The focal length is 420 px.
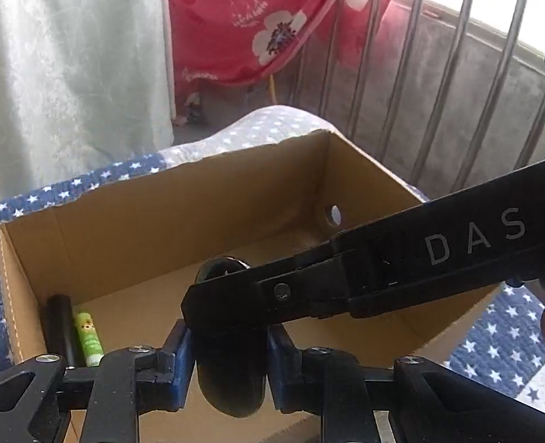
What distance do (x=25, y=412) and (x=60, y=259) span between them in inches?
10.62

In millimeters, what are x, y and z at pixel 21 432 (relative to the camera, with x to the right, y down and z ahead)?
(-42, 36, 56)

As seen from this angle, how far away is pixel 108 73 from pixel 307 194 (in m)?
0.809

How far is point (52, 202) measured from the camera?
43.9cm

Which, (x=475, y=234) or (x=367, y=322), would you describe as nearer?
(x=475, y=234)

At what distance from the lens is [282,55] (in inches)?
51.00

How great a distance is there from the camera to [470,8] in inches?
36.13

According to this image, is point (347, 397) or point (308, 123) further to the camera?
point (308, 123)

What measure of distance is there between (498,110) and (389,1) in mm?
467

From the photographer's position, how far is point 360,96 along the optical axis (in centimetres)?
136.1

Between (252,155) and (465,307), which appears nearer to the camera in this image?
(465,307)

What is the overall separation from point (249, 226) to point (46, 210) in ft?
0.638

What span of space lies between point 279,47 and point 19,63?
2.667 ft

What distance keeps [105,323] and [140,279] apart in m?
0.053

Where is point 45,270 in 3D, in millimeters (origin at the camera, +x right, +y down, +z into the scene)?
(-181, 39, 303)

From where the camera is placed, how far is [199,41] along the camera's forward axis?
1.323 meters

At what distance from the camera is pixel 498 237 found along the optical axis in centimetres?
6.6

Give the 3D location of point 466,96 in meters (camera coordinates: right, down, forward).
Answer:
(0.547, -0.347, 1.060)

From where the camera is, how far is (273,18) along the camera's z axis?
124.4 cm

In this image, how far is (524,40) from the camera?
0.847m

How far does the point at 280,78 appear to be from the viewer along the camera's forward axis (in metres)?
1.461

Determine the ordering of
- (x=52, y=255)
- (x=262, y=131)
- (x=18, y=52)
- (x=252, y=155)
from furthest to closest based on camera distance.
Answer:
(x=18, y=52) → (x=262, y=131) → (x=252, y=155) → (x=52, y=255)

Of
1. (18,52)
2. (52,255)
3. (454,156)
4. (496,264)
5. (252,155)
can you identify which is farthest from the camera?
(454,156)
